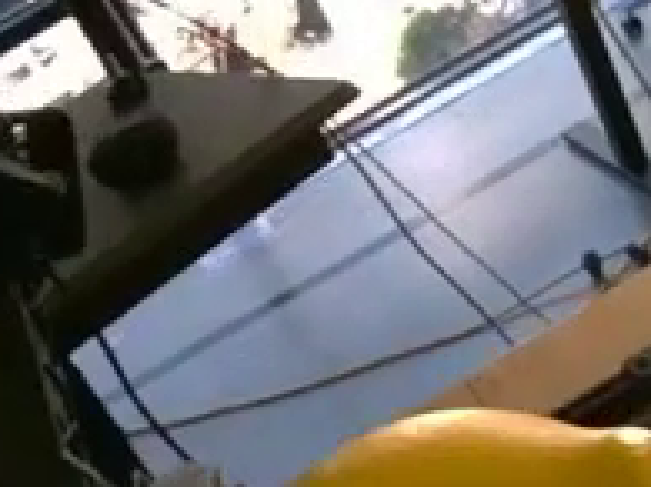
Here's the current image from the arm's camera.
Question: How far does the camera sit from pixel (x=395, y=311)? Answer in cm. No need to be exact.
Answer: about 270 cm

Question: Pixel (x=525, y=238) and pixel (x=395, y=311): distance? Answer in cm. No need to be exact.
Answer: about 37 cm

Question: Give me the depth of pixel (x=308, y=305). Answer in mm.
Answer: about 2959 mm

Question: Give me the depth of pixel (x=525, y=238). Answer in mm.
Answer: about 2705 mm

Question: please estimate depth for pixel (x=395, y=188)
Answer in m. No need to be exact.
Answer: about 3.35 m

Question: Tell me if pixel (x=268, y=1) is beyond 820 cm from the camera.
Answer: no

